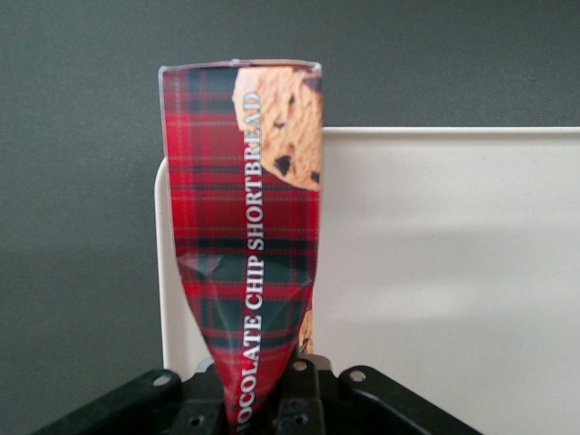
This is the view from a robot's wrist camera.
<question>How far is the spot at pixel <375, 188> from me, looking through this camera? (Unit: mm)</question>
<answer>197</answer>
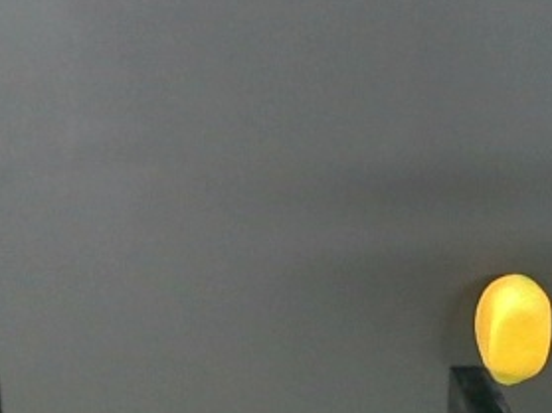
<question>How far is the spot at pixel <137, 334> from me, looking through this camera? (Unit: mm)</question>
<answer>610</answer>
